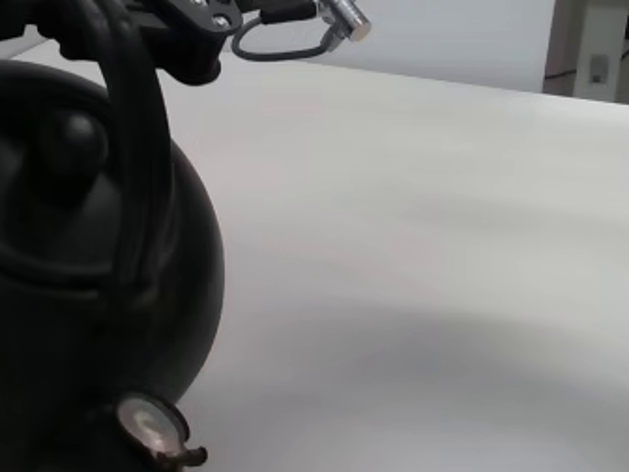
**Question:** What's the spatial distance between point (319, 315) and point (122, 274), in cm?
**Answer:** I get 24.2 centimeters.

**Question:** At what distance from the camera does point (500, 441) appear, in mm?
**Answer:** Roughly 448 millimeters from the viewpoint.

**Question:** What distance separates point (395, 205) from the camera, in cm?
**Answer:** The camera is 65.7 centimeters from point (395, 205).

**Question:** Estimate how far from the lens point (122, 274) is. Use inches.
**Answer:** It's roughly 11.7 inches from the lens.

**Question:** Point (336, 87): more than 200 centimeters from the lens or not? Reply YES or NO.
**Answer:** NO.

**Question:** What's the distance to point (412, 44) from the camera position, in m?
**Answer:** 0.903 meters.

